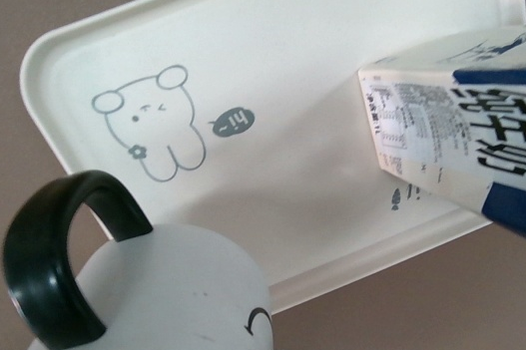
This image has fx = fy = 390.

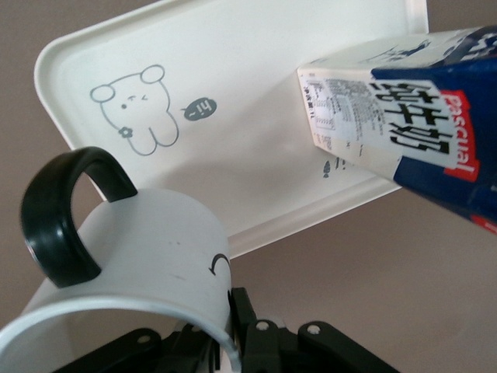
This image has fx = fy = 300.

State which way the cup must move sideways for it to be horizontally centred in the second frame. Right
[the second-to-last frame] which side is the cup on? Left
